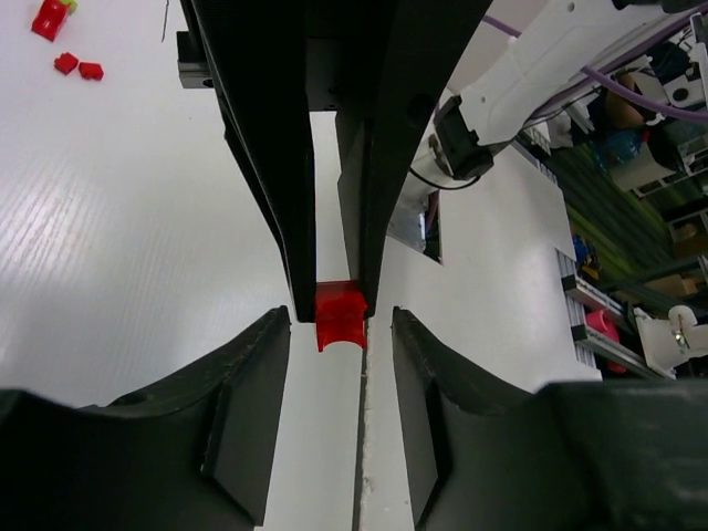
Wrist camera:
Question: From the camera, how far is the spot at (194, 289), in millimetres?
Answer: About 363mm.

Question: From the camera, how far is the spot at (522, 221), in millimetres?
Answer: About 847mm.

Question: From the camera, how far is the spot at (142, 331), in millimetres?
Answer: About 325mm.

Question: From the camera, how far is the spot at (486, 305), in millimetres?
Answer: About 652mm.

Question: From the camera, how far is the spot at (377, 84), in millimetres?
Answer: About 104mm.

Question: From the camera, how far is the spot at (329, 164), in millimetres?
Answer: About 531mm.

